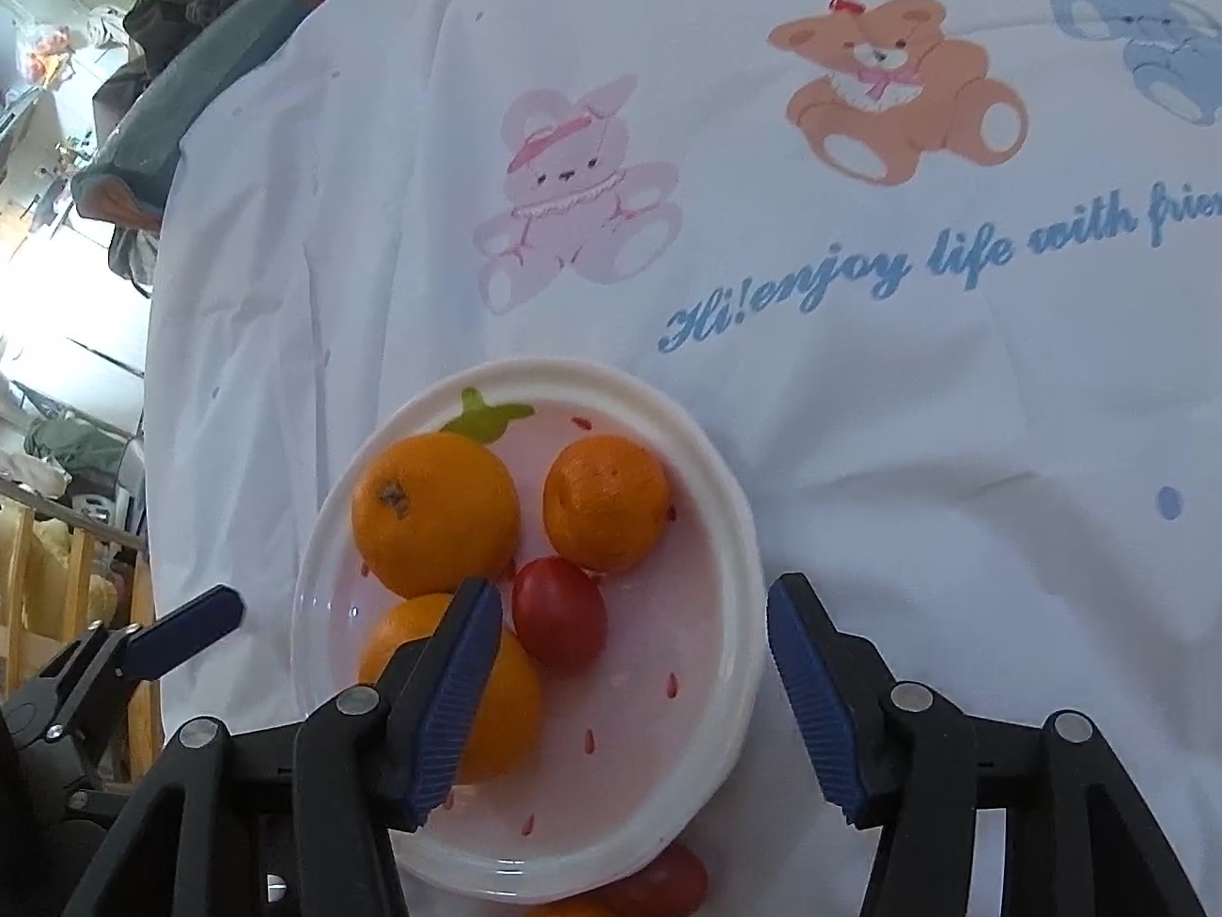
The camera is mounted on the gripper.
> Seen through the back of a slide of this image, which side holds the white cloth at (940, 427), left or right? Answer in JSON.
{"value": "left"}
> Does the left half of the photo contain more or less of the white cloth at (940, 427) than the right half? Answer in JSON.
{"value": "less"}
